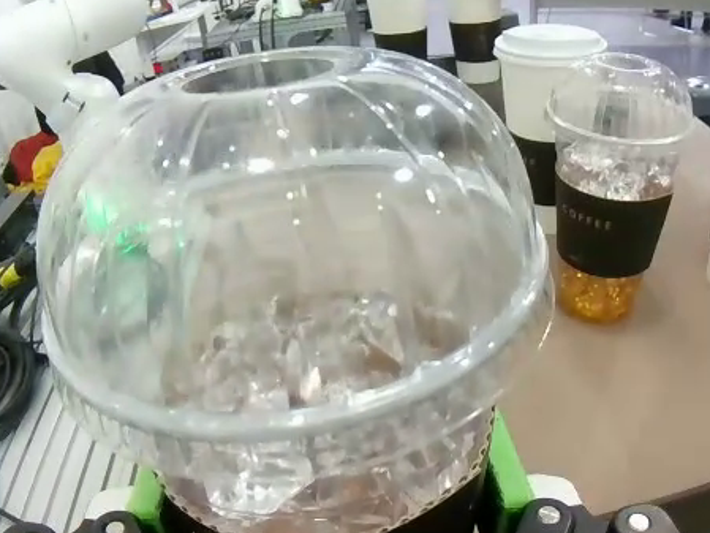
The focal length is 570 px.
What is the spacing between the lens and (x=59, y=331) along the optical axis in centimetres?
7.9

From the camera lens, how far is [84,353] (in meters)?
0.078

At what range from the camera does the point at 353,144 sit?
85mm

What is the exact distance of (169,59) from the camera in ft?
8.961

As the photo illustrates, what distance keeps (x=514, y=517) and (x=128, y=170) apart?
9.1cm

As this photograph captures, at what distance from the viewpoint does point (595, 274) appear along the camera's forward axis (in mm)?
344

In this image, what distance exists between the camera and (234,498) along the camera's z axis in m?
0.084

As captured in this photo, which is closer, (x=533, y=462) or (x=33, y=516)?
(x=533, y=462)

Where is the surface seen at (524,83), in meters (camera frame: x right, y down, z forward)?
(0.124, -0.136, 0.394)

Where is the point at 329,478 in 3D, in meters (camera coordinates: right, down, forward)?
(-0.004, 0.031, 0.081)

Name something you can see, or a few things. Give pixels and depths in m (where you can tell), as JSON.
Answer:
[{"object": "clear cup", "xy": [294, 271]}, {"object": "table", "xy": [674, 385], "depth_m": 0.316}]

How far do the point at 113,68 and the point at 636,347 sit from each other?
122.30 inches

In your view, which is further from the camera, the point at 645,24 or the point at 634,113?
the point at 645,24

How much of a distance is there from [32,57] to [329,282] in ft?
2.514

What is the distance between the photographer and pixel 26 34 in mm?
632

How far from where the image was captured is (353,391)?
0.078m

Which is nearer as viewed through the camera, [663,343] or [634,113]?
[634,113]
